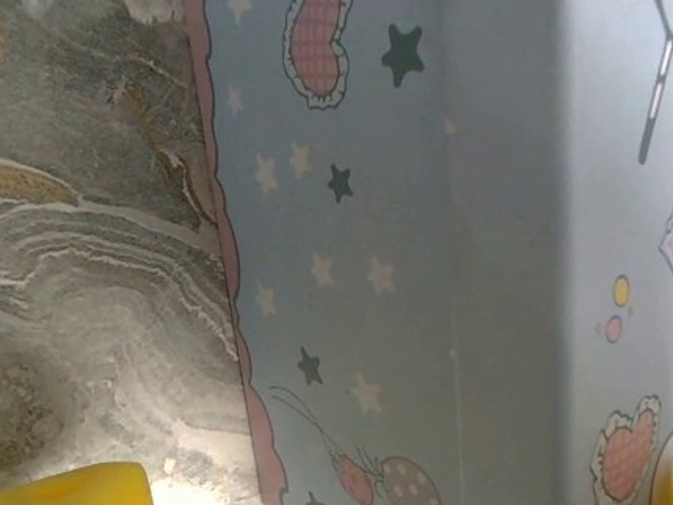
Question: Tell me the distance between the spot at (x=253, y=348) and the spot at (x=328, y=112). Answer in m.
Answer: 0.052

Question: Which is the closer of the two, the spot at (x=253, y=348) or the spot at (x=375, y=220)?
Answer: spot at (x=375, y=220)

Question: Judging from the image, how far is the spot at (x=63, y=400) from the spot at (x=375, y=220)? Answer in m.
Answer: 0.063

